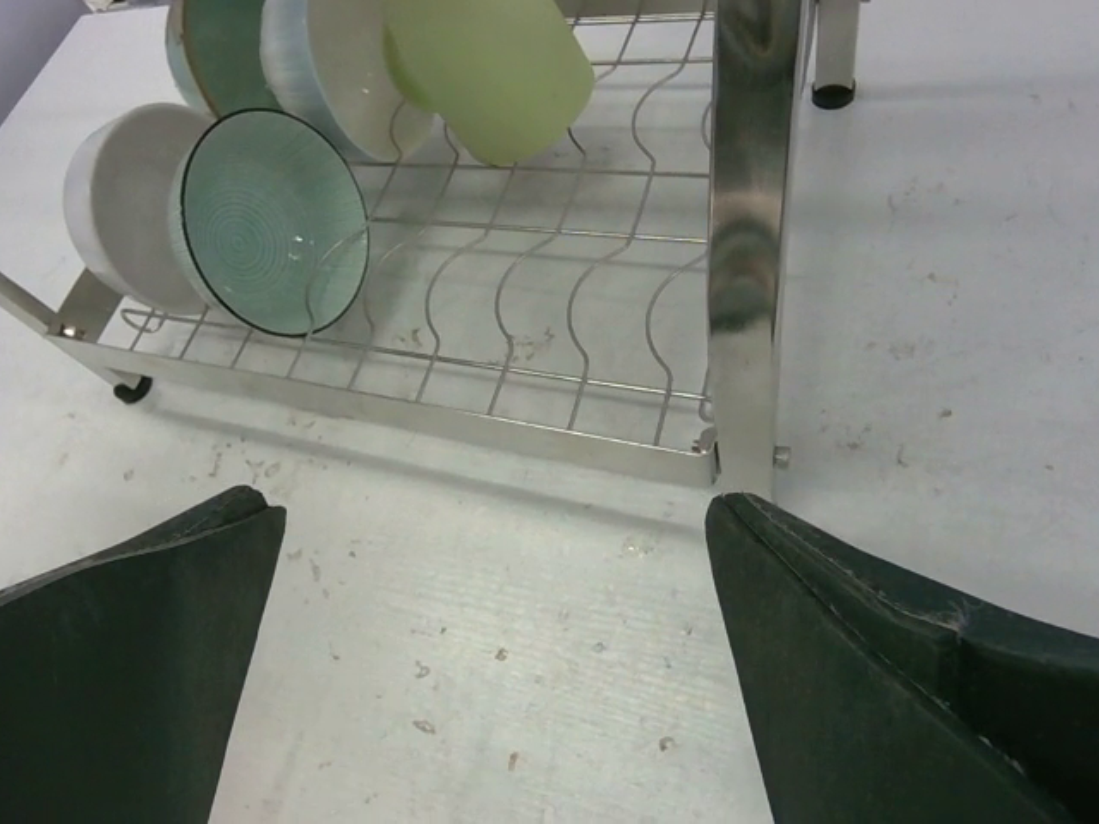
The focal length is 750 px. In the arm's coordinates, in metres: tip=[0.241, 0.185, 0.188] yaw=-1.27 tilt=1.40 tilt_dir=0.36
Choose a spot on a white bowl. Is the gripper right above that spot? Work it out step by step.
White bowl: pixel (127, 155)
Spot straight below the gripper: (629, 671)
Error right in the image ≈ -0.208 m
Error up in the image ≈ 0.233 m
Image right, in the arm's axes = (cos(yaw), sin(yaw)) = (cos(-1.27), sin(-1.27)) = (0.296, -0.955)
Image up, in the arm's axes = (-sin(yaw), cos(yaw)) = (0.955, 0.296)
Move = error right · image right + error up · image up = -0.208 · (0.296, -0.955) + 0.233 · (0.955, 0.296) = (0.161, 0.268) m
New position = tip + move = (0.241, 0.185) + (0.161, 0.268) = (0.402, 0.453) m
Length of the move = √(0.161² + 0.268²) = 0.313 m
Lined up (within 0.02 m)? 0.313 ≥ 0.02, so no
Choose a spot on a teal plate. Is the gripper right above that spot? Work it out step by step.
Teal plate: pixel (270, 224)
Spot straight below the gripper: (629, 671)
Error right in the image ≈ -0.155 m
Error up in the image ≈ 0.216 m
Image right, in the arm's axes = (cos(yaw), sin(yaw)) = (cos(-1.27), sin(-1.27)) = (0.296, -0.955)
Image up, in the arm's axes = (-sin(yaw), cos(yaw)) = (0.955, 0.296)
Move = error right · image right + error up · image up = -0.155 · (0.296, -0.955) + 0.216 · (0.955, 0.296) = (0.160, 0.212) m
New position = tip + move = (0.241, 0.185) + (0.160, 0.212) = (0.401, 0.397) m
Length of the move = √(0.160² + 0.212²) = 0.266 m
Lined up (within 0.02 m)? 0.266 ≥ 0.02, so no
